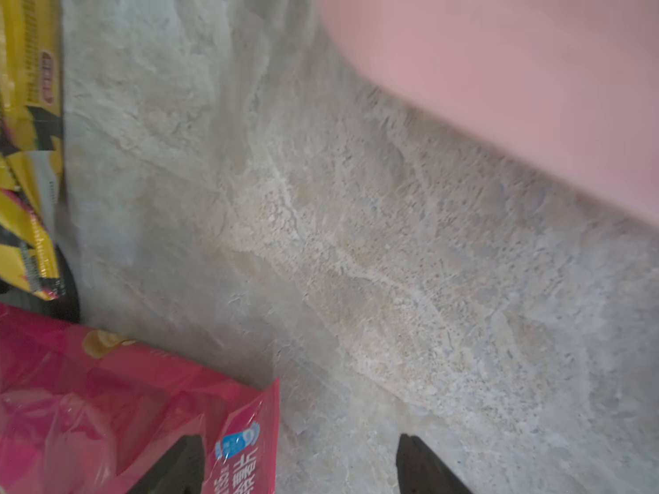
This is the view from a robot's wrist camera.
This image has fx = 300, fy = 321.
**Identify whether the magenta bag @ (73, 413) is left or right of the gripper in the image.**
Left.

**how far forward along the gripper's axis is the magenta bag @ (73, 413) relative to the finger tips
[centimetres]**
5.1 centimetres.

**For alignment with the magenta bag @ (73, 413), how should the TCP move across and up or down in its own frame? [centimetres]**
Left 12.6 centimetres, then down 4.9 centimetres.

